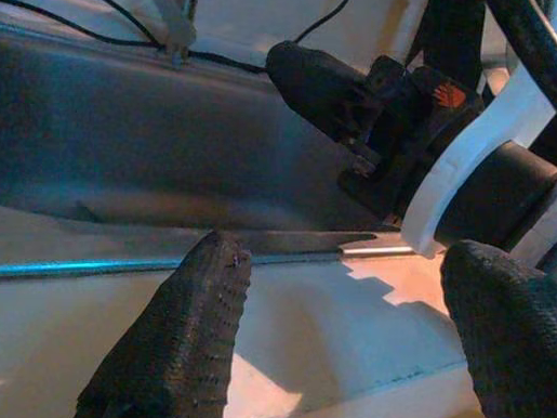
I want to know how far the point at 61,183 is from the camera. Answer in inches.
It's 18.6 inches away.
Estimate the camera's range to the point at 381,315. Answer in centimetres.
14.8 centimetres.
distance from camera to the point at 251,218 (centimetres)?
That's 59.1 centimetres.
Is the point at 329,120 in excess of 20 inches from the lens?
no
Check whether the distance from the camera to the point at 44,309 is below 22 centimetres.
yes
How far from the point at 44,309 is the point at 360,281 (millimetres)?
Somewhere around 103 millimetres.
